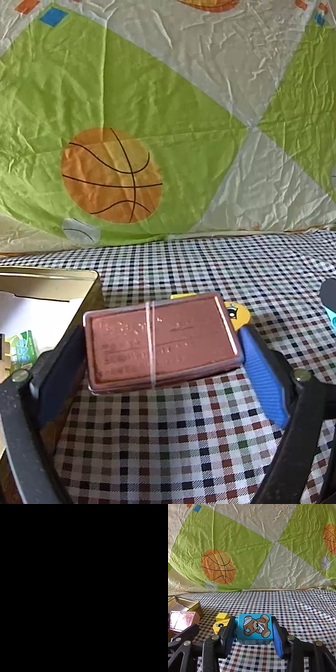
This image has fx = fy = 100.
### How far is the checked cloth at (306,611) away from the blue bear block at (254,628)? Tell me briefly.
~9.6 in

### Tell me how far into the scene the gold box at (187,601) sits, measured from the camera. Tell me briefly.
The camera is 12.1 in from the gold box at (187,601).

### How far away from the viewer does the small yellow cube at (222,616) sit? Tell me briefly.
That's 9.3 in.

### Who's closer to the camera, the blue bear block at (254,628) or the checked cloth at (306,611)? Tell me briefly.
The blue bear block sits closer.

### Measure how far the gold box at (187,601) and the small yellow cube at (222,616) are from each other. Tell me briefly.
Roughly 7.2 in in a straight line.

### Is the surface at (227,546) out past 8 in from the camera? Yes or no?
Yes.

